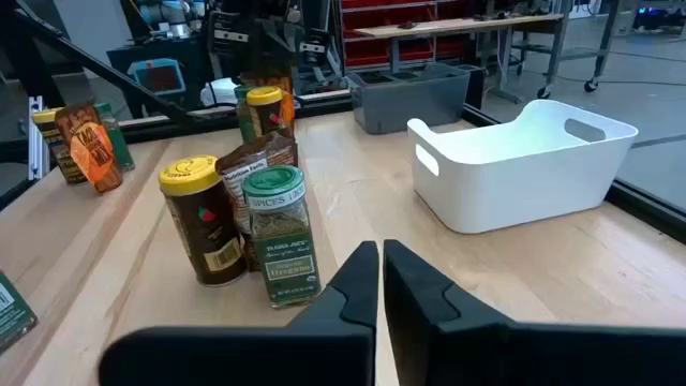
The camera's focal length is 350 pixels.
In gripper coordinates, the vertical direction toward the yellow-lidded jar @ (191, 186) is down.
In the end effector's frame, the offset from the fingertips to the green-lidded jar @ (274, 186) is 0.058 m left, 0.022 m down and 0.126 m forward.
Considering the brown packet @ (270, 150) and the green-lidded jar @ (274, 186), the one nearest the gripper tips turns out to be the green-lidded jar.
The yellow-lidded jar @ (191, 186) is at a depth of 0.258 m.
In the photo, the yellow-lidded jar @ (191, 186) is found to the left of the gripper.
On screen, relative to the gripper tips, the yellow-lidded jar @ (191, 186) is higher.
